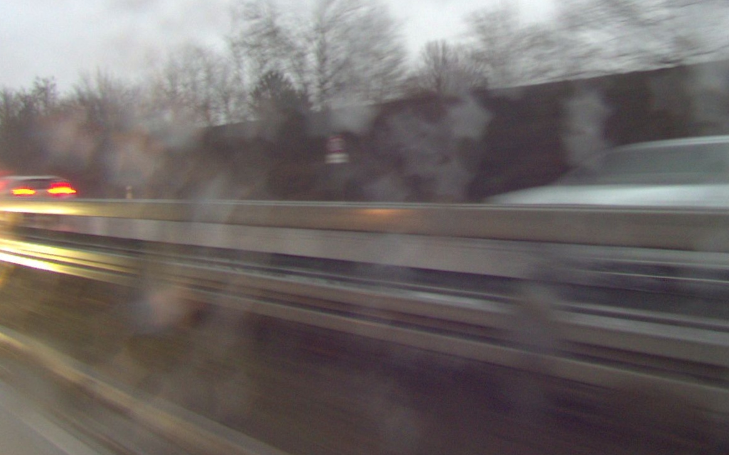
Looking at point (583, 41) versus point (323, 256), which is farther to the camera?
point (583, 41)

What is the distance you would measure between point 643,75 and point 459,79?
26.8ft

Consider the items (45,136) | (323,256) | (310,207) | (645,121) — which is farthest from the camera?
(45,136)

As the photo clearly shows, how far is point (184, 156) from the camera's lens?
164ft

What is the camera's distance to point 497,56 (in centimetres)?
2546

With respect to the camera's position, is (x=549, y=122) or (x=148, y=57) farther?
(x=148, y=57)

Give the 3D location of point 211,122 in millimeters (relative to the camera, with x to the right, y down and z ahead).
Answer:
(-10624, -7229, 44798)

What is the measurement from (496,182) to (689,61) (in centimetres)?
801

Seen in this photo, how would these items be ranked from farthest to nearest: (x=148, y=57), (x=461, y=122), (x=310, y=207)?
(x=148, y=57), (x=310, y=207), (x=461, y=122)

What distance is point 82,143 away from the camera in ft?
177

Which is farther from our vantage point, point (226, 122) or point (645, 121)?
point (226, 122)

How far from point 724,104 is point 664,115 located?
4297mm

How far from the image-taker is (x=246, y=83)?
4133 centimetres

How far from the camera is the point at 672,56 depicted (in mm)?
19510

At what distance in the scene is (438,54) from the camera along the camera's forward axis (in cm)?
2920

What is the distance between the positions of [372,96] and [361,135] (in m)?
3.41

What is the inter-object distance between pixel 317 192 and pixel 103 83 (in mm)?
39137

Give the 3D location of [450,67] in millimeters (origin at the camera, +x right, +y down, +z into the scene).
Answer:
(3830, -6918, 27104)

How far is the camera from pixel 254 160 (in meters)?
35.7

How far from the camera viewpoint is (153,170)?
46344 mm

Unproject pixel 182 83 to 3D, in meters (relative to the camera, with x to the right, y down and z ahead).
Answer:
(-13.47, -10.53, 47.66)

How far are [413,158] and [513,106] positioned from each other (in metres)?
4.85

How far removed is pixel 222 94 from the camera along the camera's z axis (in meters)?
42.5
